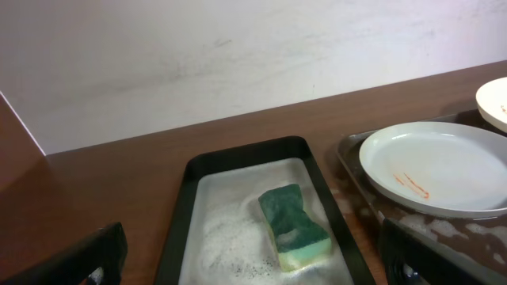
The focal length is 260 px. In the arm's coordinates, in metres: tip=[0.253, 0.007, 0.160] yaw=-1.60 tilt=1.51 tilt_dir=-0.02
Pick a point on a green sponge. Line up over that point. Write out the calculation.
Green sponge: at (299, 238)
Going straight down, the gripper lands: below the picture
Offset right in the picture ≈ 0.019 m
Offset up in the picture ≈ 0.105 m
Picture right, in the arm's axes = (cos(yaw), sin(yaw)) = (cos(-1.60), sin(-1.60)) = (-0.029, -1.000)
Picture up, in the arm's axes = (-sin(yaw), cos(yaw)) = (1.000, -0.029)
Move = offset right × picture right + offset up × picture up = 0.019 × (-0.029, -1.000) + 0.105 × (1.000, -0.029) = (0.104, -0.022) m
Target = tip + move = (0.253, 0.007) + (0.104, -0.022) = (0.357, -0.015) m
Distance to move = √(0.104² + (-0.022)²) = 0.106 m
Lined up before the move (within 0.02 m)? 0.106 ≥ 0.02, so no
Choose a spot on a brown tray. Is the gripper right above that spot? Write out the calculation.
Brown tray: at (474, 237)
Going straight down, the gripper lands: below the picture
Offset right in the picture ≈ 0.187 m
Offset up in the picture ≈ 0.106 m
Picture right, in the arm's axes = (cos(yaw), sin(yaw)) = (cos(-1.60), sin(-1.60)) = (-0.029, -1.000)
Picture up, in the arm's axes = (-sin(yaw), cos(yaw)) = (1.000, -0.029)
Move = offset right × picture right + offset up × picture up = 0.187 × (-0.029, -1.000) + 0.106 × (1.000, -0.029) = (0.101, -0.190) m
Target = tip + move = (0.253, 0.007) + (0.101, -0.190) = (0.354, -0.183) m
Distance to move = √(0.101² + (-0.190)²) = 0.215 m
Lined up (within 0.02 m)? 0.215 ≥ 0.02, so no
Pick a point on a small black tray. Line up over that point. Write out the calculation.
Small black tray: at (286, 147)
Going straight down, the gripper lands: below the picture
Offset right in the picture ≈ 0.025 m
Offset up in the picture ≈ 0.286 m
Picture right, in the arm's axes = (cos(yaw), sin(yaw)) = (cos(-1.60), sin(-1.60)) = (-0.029, -1.000)
Picture up, in the arm's axes = (-sin(yaw), cos(yaw)) = (1.000, -0.029)
Move = offset right × picture right + offset up × picture up = 0.025 × (-0.029, -1.000) + 0.286 × (1.000, -0.029) = (0.285, -0.033) m
Target = tip + move = (0.253, 0.007) + (0.285, -0.033) = (0.538, -0.026) m
Distance to move = √(0.285² + (-0.033)²) = 0.287 m
Lined up before the move (within 0.02 m)? 0.287 ≥ 0.02, so no
